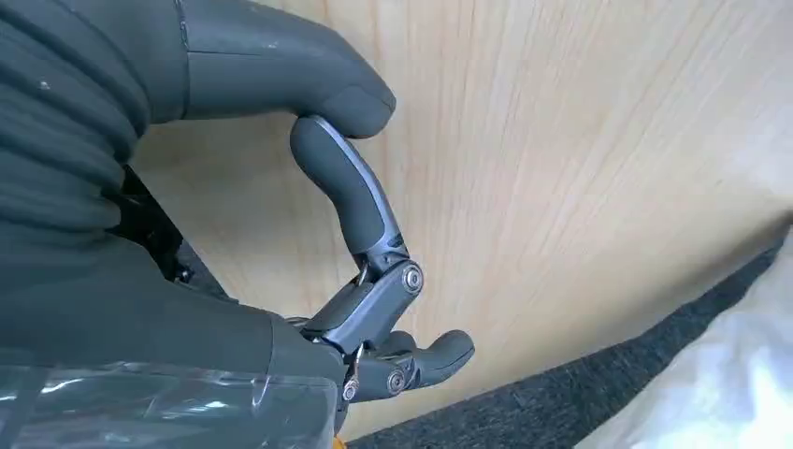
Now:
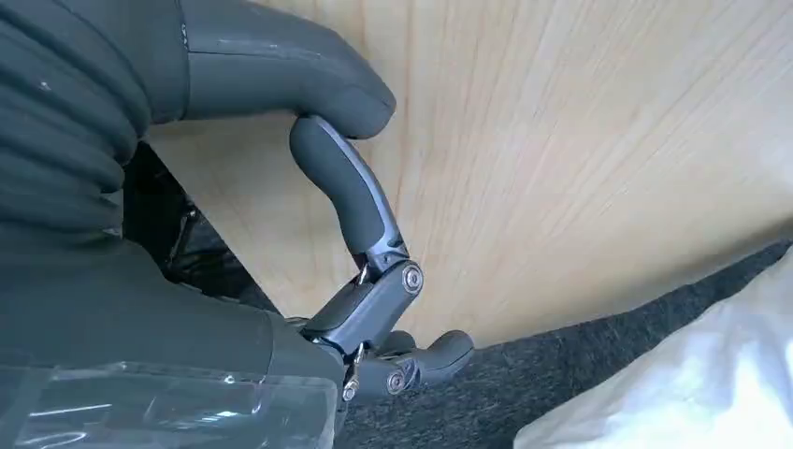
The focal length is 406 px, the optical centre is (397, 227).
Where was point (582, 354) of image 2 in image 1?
[594, 387]
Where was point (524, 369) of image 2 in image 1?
[537, 409]
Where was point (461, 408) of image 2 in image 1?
out of view
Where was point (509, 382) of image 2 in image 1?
[523, 424]
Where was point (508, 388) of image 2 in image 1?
[523, 431]
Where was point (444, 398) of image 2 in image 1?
[458, 447]
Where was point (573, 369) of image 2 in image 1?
[588, 405]
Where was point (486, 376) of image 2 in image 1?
[499, 421]
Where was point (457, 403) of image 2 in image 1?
out of view
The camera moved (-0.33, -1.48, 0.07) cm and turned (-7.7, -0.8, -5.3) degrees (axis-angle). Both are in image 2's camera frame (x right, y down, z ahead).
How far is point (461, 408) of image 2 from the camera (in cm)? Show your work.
In image 1: out of view, so can't triangulate
Estimated depth ≈ 66.3 cm
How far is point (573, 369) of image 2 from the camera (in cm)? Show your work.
In image 1: (588, 405)
Lens distortion: small
Corrected for the turn = (588, 405) rotated by (7.7, 0.8, 5.3) degrees = (571, 360)
Shift in y = 360 − 369 = -9 px, too small to triangulate
Estimated depth ≈ 71.1 cm
